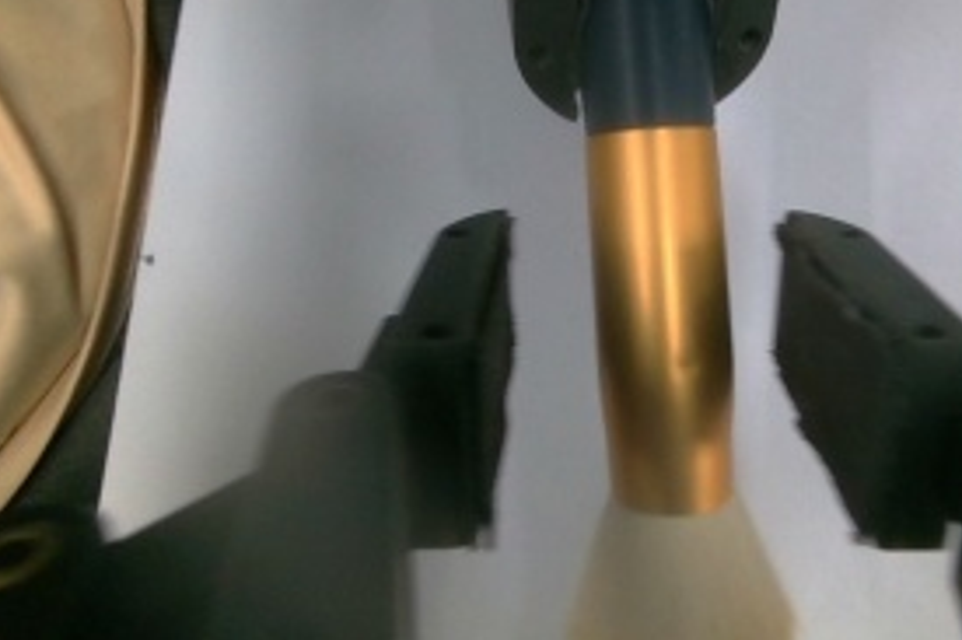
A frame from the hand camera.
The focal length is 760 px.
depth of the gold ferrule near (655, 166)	8 centimetres
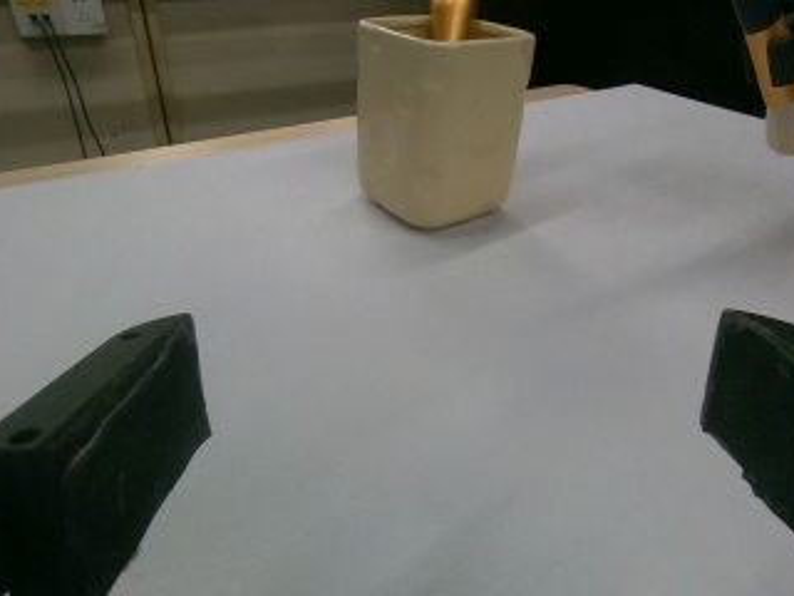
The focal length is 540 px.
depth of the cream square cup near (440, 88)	28 centimetres
